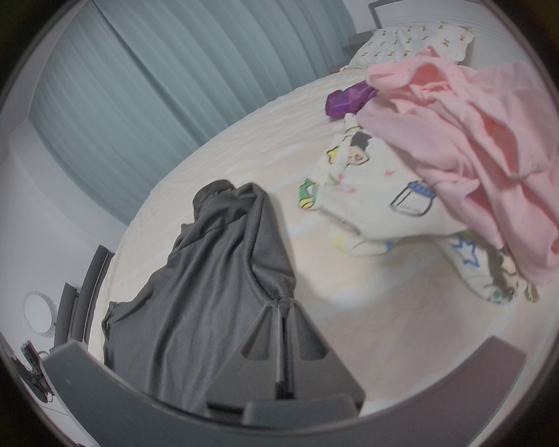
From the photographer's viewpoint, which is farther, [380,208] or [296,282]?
[296,282]

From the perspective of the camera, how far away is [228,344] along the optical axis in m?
0.096

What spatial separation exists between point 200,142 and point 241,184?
1255 mm

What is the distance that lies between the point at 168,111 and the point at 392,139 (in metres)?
1.507

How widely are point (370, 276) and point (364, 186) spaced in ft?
0.203

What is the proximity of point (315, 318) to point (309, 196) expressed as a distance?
0.336 feet

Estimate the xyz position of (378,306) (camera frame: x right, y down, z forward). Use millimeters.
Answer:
(64, 53, 79)

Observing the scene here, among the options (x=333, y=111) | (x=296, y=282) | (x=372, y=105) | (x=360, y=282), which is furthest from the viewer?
(x=333, y=111)

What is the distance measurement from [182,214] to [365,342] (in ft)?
1.217

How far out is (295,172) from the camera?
197 mm

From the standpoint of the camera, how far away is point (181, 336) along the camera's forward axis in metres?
0.113

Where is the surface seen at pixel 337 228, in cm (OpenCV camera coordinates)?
(4.2, 0.4, 10.6)

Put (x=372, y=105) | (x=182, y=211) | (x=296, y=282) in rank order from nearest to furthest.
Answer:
(x=296, y=282), (x=372, y=105), (x=182, y=211)

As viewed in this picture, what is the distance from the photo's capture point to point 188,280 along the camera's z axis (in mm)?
142

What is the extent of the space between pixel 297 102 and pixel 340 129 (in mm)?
372

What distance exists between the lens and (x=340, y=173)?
114mm

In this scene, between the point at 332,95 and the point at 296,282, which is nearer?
the point at 296,282

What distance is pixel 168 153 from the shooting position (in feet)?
3.661

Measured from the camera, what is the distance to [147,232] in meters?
0.399

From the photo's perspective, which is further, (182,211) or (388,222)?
(182,211)

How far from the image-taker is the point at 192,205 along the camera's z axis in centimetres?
30.5

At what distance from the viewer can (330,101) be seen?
0.232 m

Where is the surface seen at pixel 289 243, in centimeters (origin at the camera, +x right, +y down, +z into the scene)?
(1.0, 1.8, 13.8)
